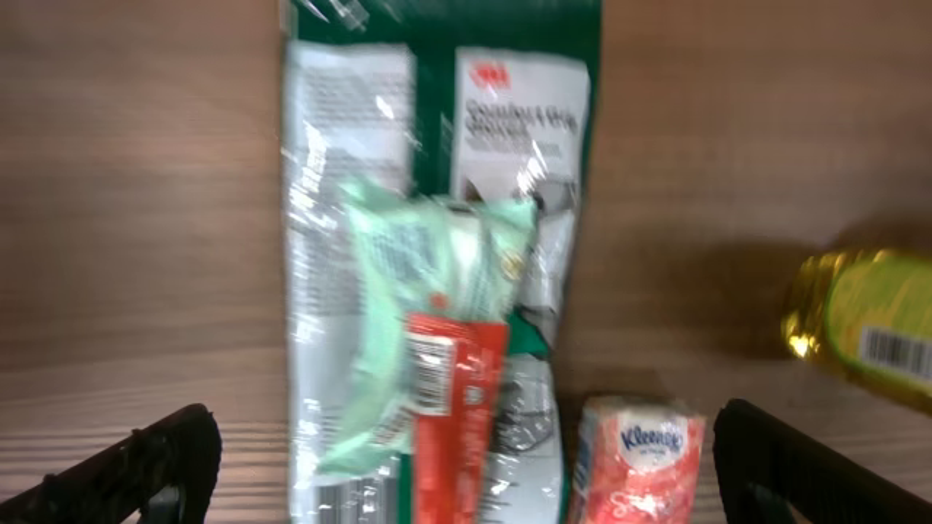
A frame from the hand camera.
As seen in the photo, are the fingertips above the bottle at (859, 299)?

no

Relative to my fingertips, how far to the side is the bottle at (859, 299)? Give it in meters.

right by 0.175

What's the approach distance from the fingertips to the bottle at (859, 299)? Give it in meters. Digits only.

0.109

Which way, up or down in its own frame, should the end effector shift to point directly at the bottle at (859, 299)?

down

